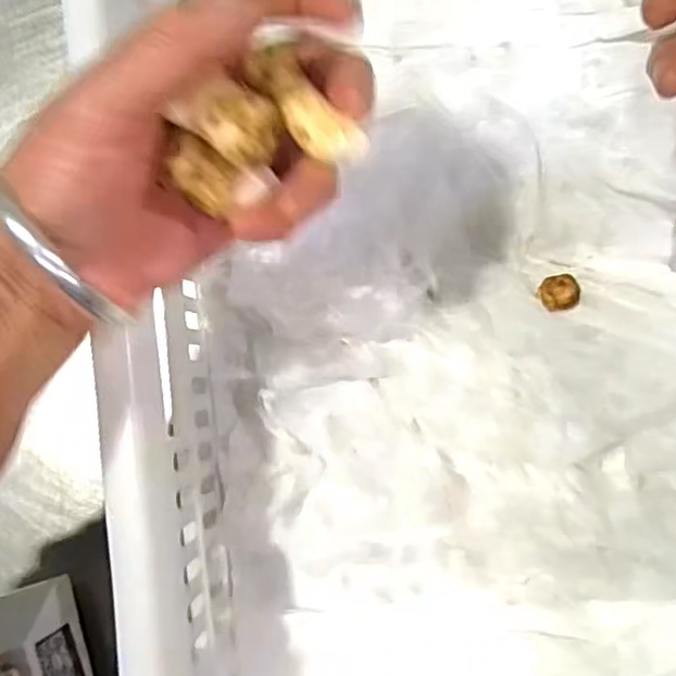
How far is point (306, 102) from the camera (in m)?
0.214
